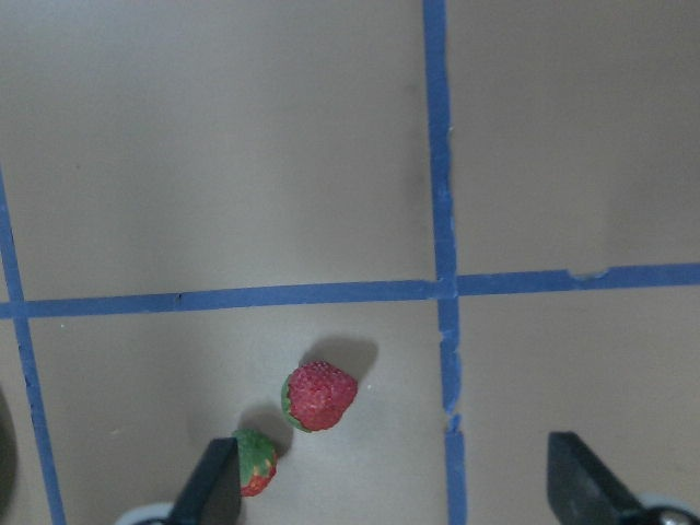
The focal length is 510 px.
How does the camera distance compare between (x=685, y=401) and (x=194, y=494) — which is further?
(x=685, y=401)

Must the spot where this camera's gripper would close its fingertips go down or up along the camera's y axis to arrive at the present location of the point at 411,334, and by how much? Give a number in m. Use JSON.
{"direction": "up", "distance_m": 0.024}

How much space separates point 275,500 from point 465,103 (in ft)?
0.736

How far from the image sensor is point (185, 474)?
282 millimetres

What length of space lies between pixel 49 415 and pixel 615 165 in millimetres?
324

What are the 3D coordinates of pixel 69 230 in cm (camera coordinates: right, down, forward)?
(-15.0, -1.8, 26.9)

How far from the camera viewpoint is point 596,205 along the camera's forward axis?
22.0cm

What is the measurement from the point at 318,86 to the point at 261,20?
4.0 cm

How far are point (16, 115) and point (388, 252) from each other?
0.679ft

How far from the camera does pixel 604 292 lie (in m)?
0.226

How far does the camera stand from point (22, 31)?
0.255 metres

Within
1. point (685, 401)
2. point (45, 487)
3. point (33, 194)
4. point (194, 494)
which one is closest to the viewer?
point (194, 494)

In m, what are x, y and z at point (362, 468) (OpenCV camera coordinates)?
(0.006, 0.105, 0.262)

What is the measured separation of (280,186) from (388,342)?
0.302 feet

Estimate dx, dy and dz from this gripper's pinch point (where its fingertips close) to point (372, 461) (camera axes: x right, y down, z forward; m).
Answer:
(-0.001, 0.043, 0.100)

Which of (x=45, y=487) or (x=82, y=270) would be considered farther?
(x=45, y=487)

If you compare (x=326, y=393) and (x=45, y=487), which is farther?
(x=45, y=487)

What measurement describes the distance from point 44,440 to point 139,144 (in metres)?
0.184

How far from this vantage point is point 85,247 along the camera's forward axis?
0.884 ft

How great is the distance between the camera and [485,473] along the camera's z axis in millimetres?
250

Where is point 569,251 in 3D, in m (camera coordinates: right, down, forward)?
(0.097, -0.006, 0.225)

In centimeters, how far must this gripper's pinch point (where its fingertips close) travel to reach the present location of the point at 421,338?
9.0

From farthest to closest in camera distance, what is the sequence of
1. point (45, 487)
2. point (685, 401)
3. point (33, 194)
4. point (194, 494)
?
point (45, 487) → point (33, 194) → point (685, 401) → point (194, 494)

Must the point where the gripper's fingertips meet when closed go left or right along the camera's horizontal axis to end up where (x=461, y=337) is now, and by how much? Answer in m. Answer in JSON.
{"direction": "right", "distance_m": 0.040}

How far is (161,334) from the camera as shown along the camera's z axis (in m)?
0.270

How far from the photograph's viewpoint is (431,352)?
245 millimetres

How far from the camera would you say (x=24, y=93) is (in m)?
0.261
